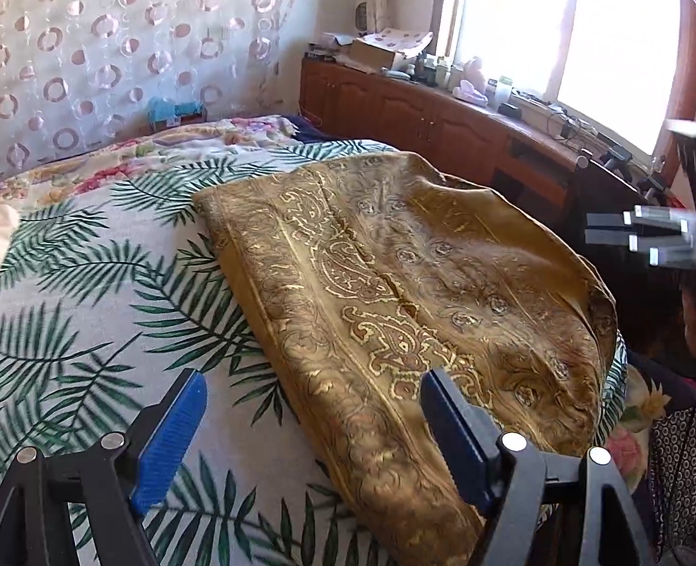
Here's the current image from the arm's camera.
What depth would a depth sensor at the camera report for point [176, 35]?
Looks like 126.3 cm.
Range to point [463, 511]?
Close to 11.0 cm.
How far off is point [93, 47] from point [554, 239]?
Close to 202.3 cm.
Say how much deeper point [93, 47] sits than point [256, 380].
Roughly 82.4 cm.
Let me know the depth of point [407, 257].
Point [407, 257] sits about 24.4 cm away.
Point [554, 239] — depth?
26.0 cm, roughly.
